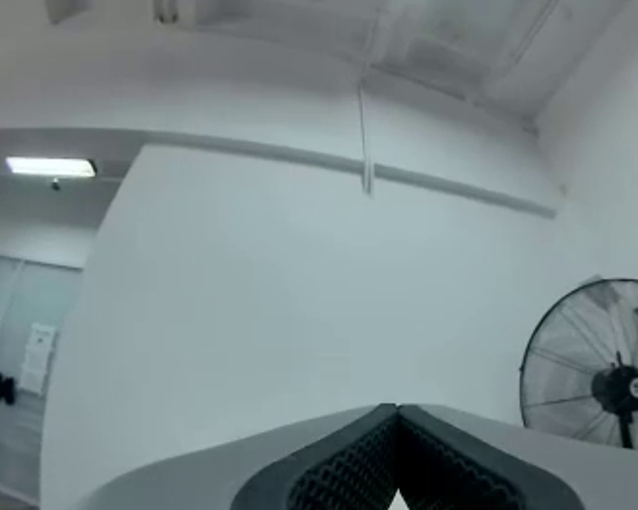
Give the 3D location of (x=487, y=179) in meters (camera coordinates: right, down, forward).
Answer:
(0.945, -0.447, 1.457)

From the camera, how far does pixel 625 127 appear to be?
1.073m

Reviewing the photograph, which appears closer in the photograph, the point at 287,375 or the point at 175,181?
the point at 287,375

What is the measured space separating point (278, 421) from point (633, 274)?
1.790 metres

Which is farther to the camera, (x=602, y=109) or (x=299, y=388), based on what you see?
(x=602, y=109)

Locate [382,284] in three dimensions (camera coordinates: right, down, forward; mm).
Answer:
(245, 113, 1107)

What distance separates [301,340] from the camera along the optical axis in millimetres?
960

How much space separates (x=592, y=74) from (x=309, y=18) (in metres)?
2.115

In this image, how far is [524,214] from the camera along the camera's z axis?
1449 mm

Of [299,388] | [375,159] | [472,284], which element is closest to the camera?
[299,388]

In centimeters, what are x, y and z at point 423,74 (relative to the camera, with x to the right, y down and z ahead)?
(73.7, -139.2, 192.5)

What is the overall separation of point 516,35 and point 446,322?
2.107m

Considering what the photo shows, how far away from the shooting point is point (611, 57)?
1.137 meters

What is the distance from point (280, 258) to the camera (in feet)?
3.661

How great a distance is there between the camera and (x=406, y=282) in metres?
1.121

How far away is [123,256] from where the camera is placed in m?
1.046

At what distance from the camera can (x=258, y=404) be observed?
83.8 centimetres

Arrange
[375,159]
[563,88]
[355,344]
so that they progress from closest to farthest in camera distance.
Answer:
[355,344]
[375,159]
[563,88]

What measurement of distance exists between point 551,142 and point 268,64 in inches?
83.20

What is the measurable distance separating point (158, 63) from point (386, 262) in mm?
1920

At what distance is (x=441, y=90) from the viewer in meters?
1.946

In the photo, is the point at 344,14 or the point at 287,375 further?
the point at 344,14

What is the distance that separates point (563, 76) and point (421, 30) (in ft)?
3.874
